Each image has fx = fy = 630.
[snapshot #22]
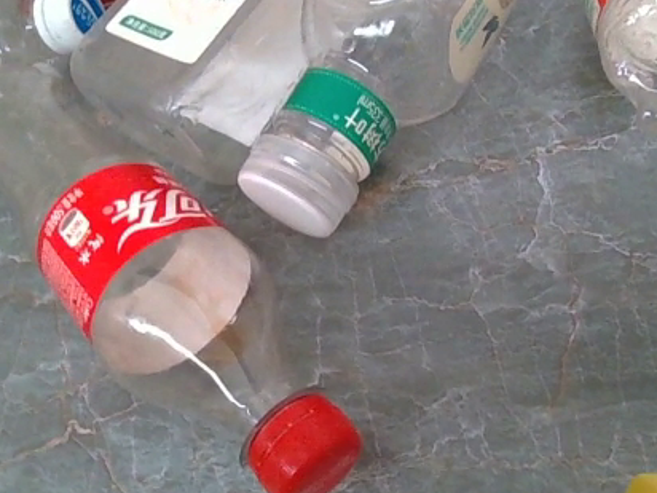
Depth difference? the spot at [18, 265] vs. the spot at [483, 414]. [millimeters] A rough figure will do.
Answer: 100
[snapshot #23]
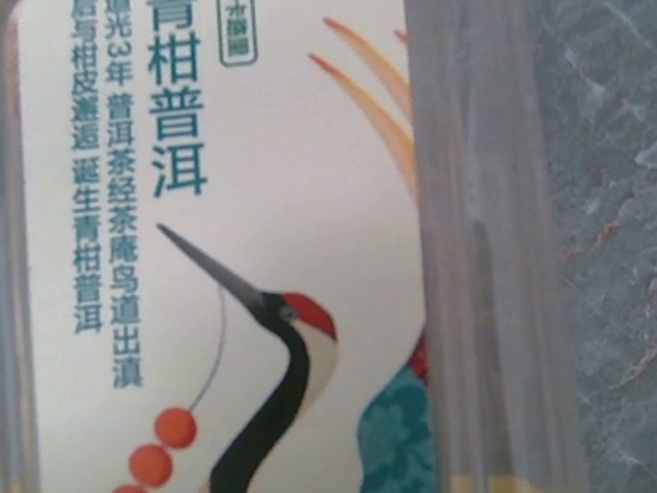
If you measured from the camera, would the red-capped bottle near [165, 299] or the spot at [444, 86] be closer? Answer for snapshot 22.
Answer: red-capped bottle near [165, 299]
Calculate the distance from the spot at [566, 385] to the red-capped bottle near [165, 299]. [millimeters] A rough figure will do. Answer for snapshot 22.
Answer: 125
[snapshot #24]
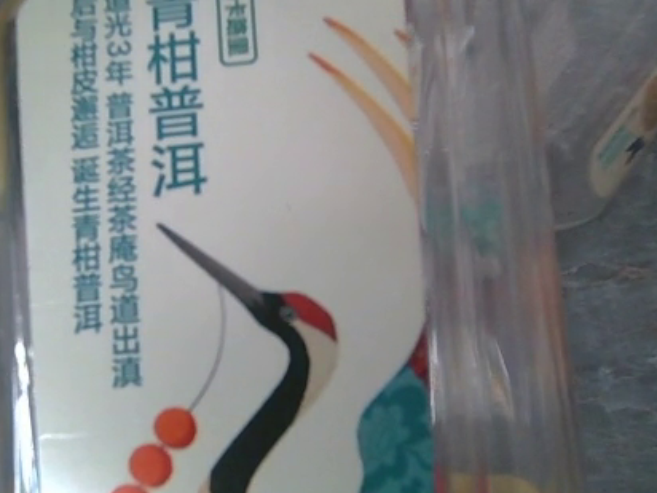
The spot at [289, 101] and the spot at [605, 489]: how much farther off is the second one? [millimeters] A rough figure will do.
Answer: 157
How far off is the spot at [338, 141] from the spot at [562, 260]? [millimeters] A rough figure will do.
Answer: 238
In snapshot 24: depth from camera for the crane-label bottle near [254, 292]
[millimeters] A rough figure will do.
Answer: 55
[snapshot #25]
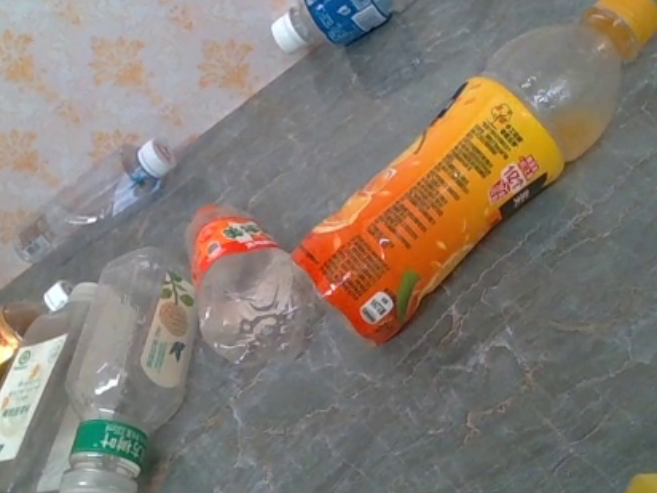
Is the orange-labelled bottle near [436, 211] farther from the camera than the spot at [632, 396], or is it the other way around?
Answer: orange-labelled bottle near [436, 211]
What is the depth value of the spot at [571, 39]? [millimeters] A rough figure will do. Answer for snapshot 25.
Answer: 289
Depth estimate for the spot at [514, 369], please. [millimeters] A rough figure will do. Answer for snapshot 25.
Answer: 266
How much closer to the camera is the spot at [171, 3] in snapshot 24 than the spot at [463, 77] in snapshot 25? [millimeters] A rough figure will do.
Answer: 349
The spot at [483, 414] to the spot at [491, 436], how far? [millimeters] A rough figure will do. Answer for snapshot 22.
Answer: 7
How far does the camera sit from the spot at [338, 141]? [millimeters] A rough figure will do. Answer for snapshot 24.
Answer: 58
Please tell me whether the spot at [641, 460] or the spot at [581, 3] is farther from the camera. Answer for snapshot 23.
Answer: spot at [581, 3]
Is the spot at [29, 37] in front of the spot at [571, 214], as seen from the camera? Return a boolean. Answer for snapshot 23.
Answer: true
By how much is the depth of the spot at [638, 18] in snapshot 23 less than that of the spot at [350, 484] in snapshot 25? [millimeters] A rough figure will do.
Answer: 133
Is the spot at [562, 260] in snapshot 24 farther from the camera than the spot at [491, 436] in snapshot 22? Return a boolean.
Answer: true
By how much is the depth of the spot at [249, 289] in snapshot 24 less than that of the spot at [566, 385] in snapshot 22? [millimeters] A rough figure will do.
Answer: 136
